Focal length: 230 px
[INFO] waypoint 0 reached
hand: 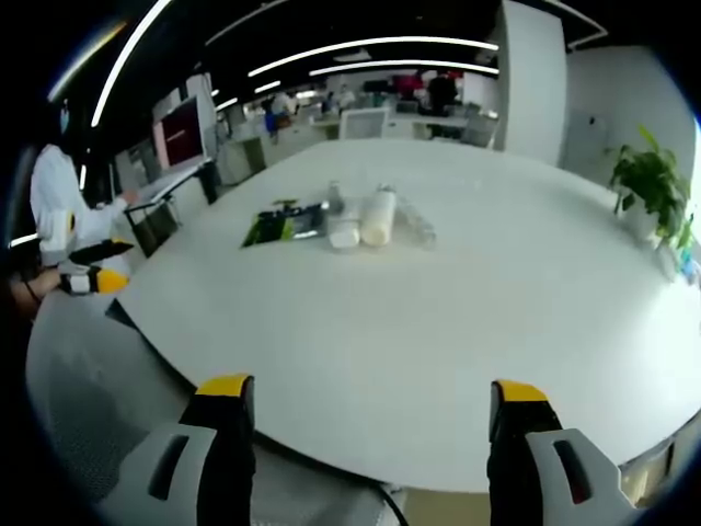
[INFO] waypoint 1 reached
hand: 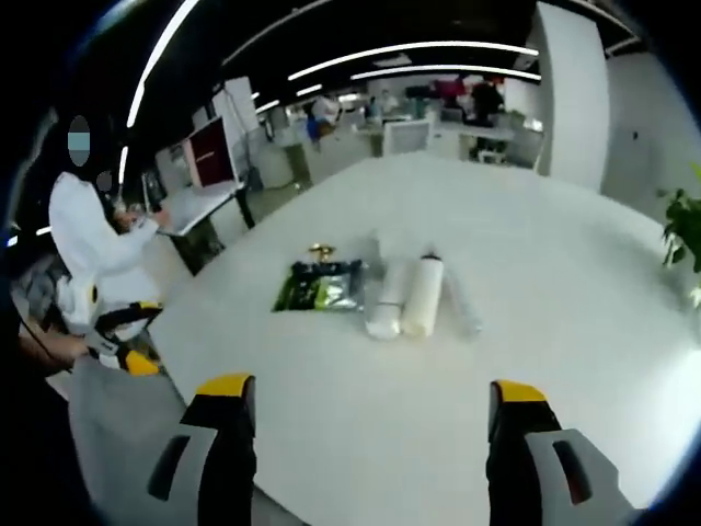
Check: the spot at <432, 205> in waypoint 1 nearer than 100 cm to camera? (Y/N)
Y

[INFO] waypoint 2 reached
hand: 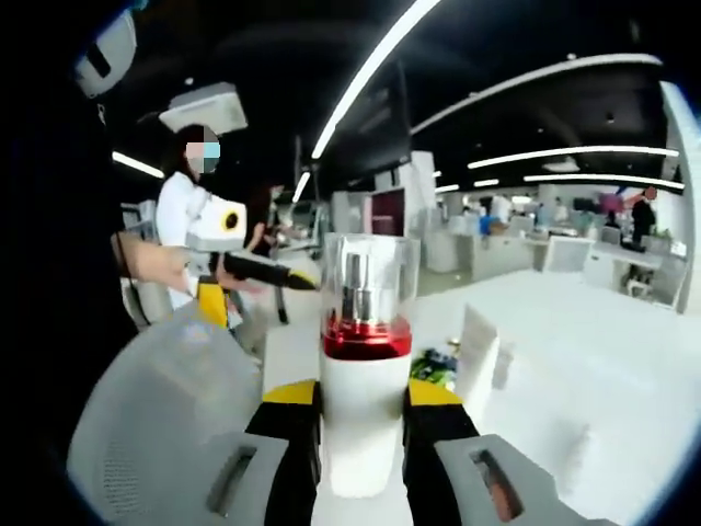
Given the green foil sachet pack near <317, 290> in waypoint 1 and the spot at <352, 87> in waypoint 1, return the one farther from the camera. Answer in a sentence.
The spot at <352, 87> in waypoint 1 is farther.

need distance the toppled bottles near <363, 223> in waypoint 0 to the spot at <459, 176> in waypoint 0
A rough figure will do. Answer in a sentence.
It's about 39 cm.

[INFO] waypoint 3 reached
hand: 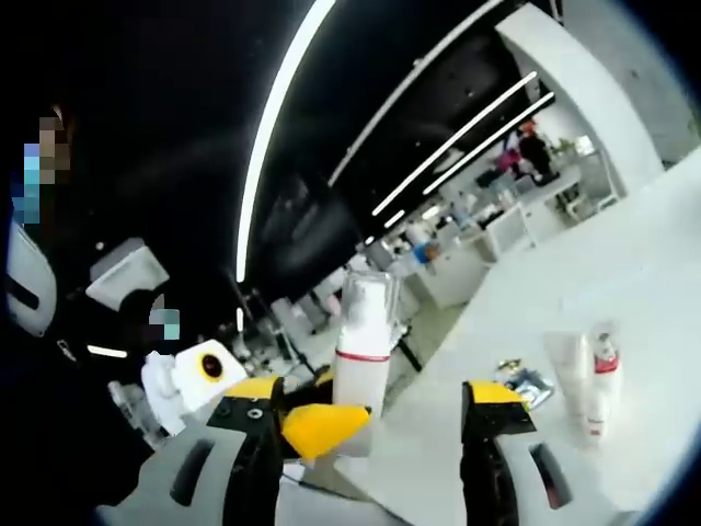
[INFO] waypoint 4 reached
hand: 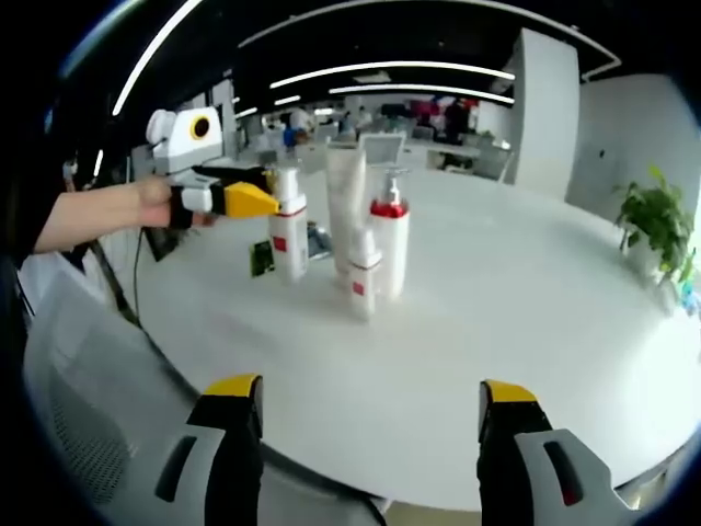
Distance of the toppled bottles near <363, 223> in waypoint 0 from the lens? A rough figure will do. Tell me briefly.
About 32 cm from the camera.

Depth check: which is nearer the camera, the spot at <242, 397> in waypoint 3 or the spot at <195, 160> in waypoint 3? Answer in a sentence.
The spot at <242, 397> in waypoint 3 is the nearer one.

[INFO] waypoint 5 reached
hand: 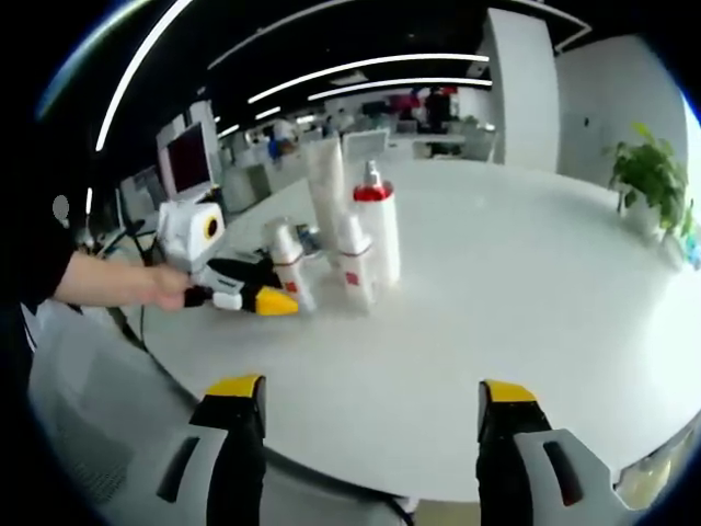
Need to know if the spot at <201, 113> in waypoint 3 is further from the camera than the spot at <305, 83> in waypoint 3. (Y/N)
N

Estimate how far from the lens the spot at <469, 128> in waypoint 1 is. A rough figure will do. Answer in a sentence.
The depth is 205 cm.

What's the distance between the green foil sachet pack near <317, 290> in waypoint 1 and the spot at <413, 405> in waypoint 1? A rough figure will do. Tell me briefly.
Approximately 24 cm.

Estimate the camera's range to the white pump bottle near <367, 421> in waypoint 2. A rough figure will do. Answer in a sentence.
Its depth is about 8 cm.

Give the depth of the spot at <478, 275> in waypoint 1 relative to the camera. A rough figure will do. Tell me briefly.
Roughly 35 cm.

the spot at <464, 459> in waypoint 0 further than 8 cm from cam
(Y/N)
Y

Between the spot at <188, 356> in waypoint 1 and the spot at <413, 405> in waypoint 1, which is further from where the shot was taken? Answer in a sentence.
The spot at <188, 356> in waypoint 1 is farther.

